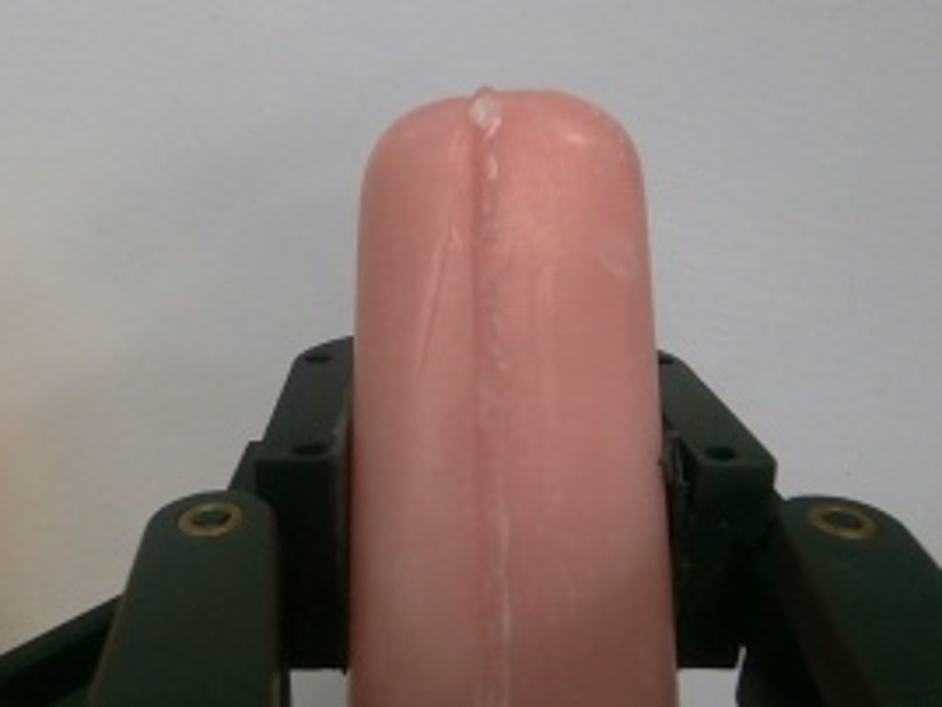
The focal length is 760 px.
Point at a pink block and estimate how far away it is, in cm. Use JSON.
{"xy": [513, 673], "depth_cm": 7.0}
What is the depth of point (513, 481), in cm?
7.5
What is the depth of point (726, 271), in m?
0.203
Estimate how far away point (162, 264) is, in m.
0.191
